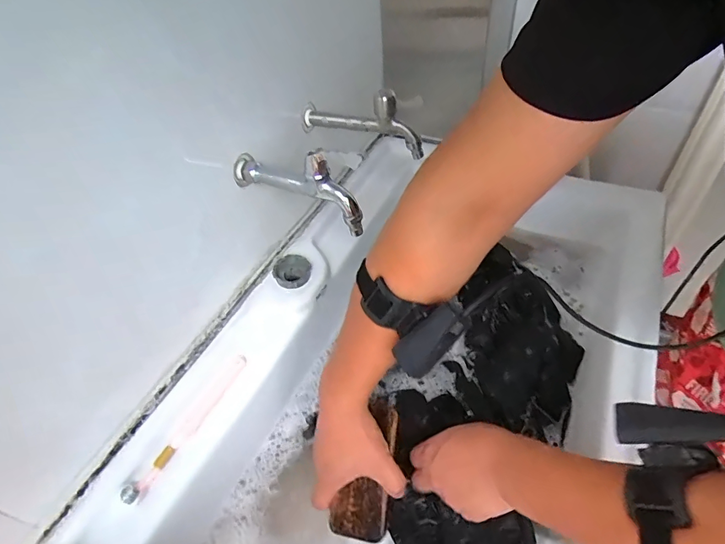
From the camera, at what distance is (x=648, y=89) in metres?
0.276

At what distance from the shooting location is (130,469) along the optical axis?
1.467 ft

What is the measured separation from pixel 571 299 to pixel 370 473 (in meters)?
0.435

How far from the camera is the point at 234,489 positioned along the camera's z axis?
52.8 centimetres

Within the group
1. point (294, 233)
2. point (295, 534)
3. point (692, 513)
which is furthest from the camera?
point (294, 233)

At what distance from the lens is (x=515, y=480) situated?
0.351 meters

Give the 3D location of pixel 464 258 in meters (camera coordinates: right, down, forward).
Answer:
(0.086, -0.011, 0.362)

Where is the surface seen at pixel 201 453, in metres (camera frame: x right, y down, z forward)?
(-0.181, 0.205, 0.481)

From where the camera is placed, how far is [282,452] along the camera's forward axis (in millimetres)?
556

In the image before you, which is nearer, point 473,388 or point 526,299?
point 473,388

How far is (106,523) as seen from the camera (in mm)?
423

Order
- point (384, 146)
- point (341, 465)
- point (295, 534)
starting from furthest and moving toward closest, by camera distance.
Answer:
1. point (384, 146)
2. point (295, 534)
3. point (341, 465)

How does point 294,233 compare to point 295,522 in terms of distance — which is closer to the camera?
point 295,522

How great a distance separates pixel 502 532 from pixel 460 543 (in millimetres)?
44

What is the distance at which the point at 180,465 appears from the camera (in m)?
0.469

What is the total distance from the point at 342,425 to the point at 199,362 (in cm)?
21.2

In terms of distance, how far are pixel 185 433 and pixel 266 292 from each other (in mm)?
200

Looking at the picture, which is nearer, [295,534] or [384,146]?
[295,534]

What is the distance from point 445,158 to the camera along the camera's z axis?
0.338 metres

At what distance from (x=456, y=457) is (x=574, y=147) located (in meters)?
0.285

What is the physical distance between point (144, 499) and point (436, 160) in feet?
1.454

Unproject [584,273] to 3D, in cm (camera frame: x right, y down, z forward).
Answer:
(36.9, 0.2, 71.2)

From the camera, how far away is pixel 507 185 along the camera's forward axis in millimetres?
327
